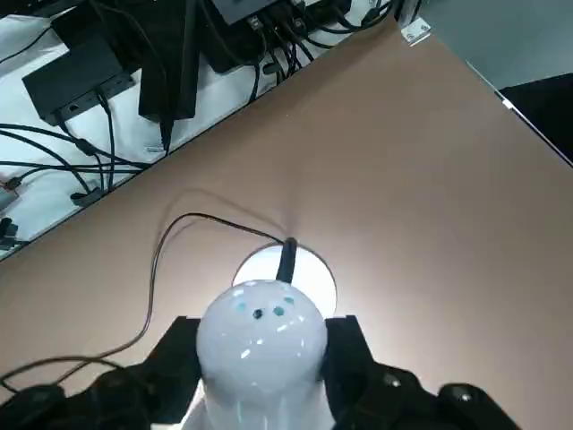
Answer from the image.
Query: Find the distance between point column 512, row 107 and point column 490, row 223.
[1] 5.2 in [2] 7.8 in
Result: [2]
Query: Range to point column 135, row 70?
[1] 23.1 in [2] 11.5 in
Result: [1]
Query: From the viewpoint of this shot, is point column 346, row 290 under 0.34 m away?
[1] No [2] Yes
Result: [1]
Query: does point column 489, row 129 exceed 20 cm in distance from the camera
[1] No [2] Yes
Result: [2]
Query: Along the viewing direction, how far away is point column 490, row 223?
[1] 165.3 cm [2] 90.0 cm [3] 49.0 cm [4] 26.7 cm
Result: [3]
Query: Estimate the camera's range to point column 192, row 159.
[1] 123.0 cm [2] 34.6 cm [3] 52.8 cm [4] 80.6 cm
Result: [3]
